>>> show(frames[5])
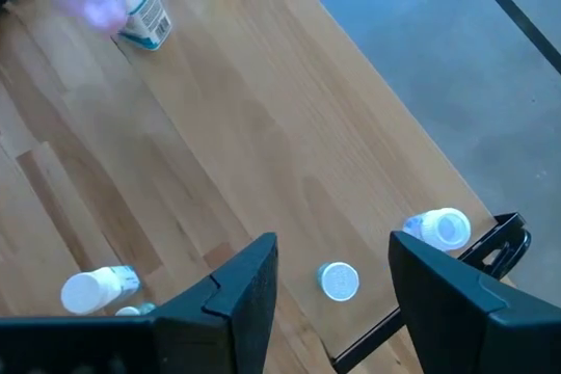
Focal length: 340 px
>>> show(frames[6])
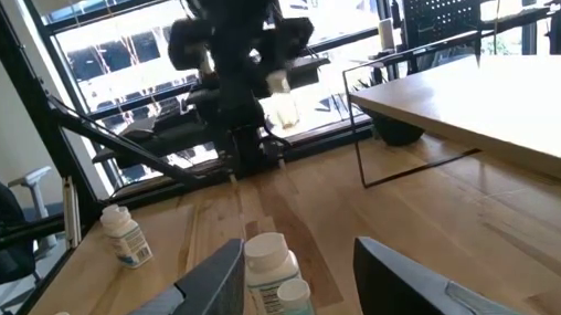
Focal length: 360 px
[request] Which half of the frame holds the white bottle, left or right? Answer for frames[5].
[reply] Right
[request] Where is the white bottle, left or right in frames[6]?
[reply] Left
